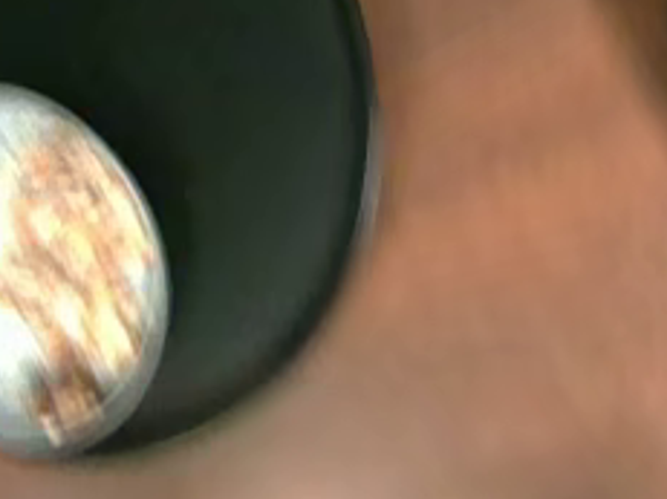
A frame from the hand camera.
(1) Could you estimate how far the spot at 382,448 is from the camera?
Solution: 47.4 centimeters.
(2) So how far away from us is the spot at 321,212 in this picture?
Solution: 46.2 centimeters.
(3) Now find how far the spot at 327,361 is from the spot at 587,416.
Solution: 12.9 centimeters.
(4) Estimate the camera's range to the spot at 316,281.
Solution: 46.8 centimeters.
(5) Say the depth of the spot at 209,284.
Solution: 49.1 centimeters.
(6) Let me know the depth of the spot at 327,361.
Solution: 47.7 centimeters.
